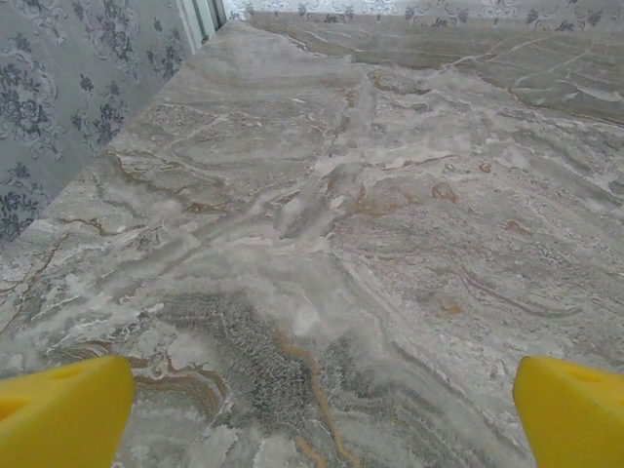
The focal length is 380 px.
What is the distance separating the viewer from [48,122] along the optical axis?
0.287 meters

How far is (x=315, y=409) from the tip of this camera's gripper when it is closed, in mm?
65

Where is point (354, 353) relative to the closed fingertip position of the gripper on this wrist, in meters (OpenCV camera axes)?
(0.015, 0.015, 0.069)

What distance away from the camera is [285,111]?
0.284 meters

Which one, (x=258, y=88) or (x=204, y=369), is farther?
(x=258, y=88)

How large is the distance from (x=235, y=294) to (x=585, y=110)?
259 mm

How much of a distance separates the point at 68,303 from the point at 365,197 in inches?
6.48

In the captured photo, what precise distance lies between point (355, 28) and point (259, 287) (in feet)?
0.977

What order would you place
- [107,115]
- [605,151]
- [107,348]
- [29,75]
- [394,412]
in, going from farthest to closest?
[107,115]
[29,75]
[605,151]
[107,348]
[394,412]

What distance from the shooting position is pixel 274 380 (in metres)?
0.157

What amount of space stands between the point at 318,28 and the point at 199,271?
0.293m

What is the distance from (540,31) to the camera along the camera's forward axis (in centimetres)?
33.5

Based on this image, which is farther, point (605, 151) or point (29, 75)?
point (29, 75)

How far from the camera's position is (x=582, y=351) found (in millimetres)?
154

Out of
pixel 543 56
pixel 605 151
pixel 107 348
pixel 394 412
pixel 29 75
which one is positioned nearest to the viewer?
pixel 394 412

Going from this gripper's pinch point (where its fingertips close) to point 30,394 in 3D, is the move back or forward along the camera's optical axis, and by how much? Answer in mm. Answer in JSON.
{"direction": "back", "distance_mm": 22}

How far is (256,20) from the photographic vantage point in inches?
15.77

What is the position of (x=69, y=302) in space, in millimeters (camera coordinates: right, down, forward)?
(-124, 34, 189)

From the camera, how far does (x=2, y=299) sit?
0.636 ft

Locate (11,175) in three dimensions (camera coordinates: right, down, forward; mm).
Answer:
(-215, -41, 266)

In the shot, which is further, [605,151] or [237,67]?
[237,67]

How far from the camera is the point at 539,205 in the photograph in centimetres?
20.6

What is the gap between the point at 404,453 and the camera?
0.448 feet

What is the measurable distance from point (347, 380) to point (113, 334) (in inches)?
4.32

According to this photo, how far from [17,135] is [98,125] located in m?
0.072

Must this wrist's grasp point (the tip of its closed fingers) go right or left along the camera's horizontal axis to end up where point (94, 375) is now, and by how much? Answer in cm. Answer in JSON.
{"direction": "left", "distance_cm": 4.8}

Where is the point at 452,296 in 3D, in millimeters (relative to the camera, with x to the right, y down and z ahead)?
(62, 29, 175)
